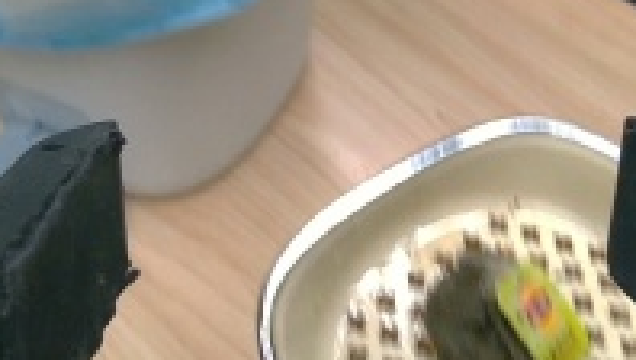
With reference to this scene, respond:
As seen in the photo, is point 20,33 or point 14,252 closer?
point 14,252

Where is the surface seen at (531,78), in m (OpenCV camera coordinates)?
(0.134, -0.064, 0.436)

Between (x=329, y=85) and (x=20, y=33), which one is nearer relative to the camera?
(x=20, y=33)

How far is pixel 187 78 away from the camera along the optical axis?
1.015ft

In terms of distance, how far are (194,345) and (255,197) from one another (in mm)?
86

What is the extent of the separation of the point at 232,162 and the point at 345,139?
0.220 ft

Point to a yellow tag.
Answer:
[547,326]

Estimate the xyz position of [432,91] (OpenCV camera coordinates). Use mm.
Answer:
(70, -55, 427)

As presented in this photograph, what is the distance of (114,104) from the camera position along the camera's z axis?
0.31 meters

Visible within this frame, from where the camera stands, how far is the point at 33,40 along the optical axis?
264mm

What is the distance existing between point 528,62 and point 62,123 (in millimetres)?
284

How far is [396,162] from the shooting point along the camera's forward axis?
0.40 metres

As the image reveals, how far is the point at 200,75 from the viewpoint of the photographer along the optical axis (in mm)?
313

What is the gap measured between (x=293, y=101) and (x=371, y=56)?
63mm

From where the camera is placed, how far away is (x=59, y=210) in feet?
0.25

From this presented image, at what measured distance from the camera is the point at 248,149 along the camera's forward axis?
39.7 cm

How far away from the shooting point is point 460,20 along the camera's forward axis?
0.47 metres

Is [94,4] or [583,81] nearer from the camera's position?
[94,4]
